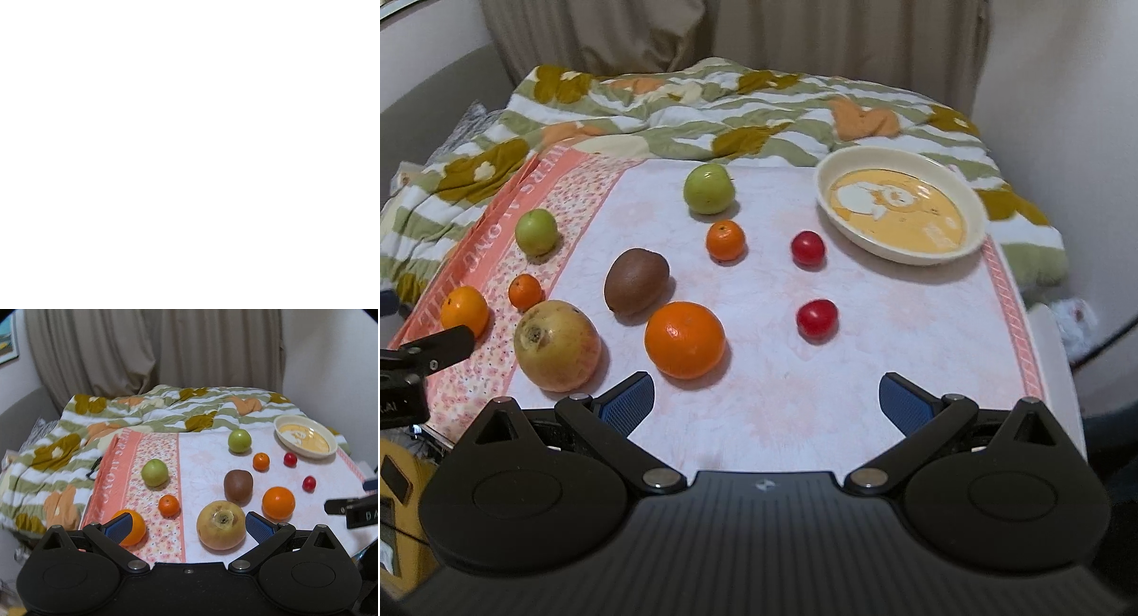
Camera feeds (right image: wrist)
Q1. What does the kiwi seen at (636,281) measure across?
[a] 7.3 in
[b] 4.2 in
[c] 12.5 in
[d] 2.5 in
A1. d

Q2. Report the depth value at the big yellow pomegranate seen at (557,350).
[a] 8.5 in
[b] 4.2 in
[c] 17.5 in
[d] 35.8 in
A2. a

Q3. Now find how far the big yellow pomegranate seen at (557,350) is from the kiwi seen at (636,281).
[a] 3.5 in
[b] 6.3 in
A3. a

